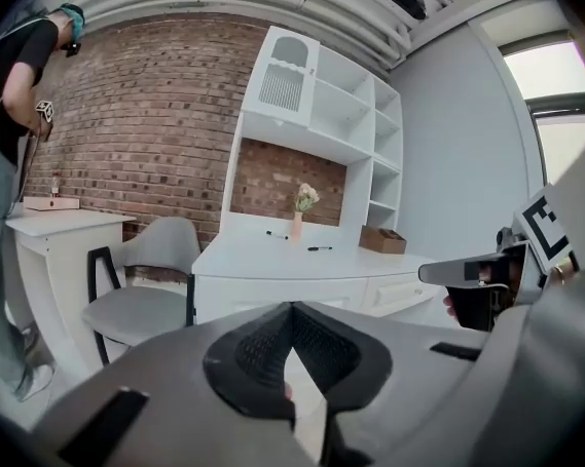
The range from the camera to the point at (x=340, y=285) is 0.34 meters.
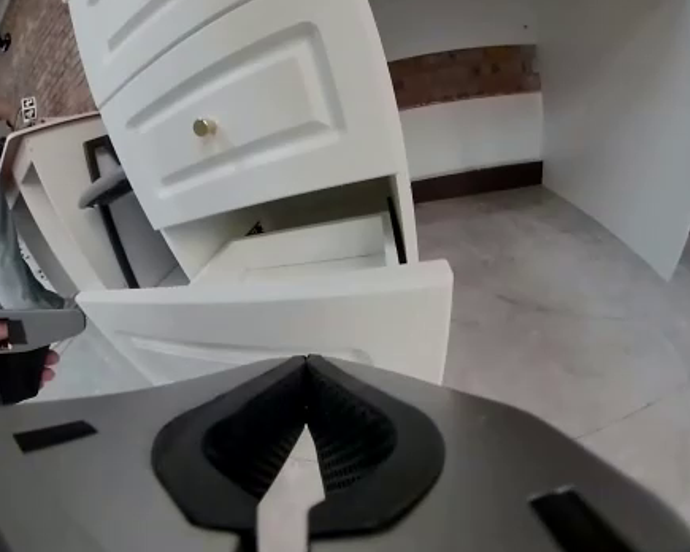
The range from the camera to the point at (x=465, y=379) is 0.36 meters.
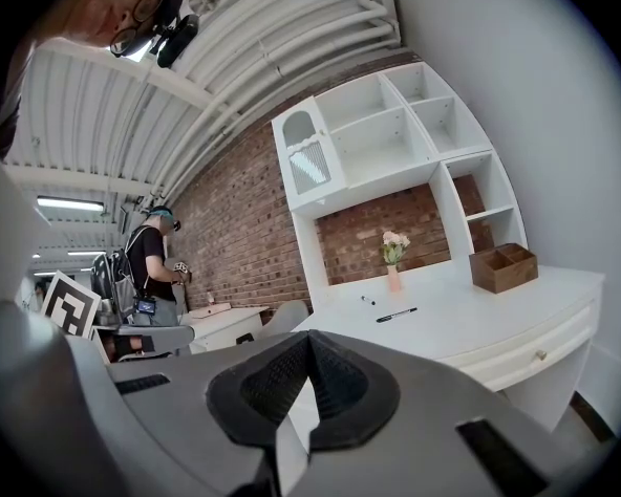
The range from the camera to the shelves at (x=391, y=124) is 0.65 meters.
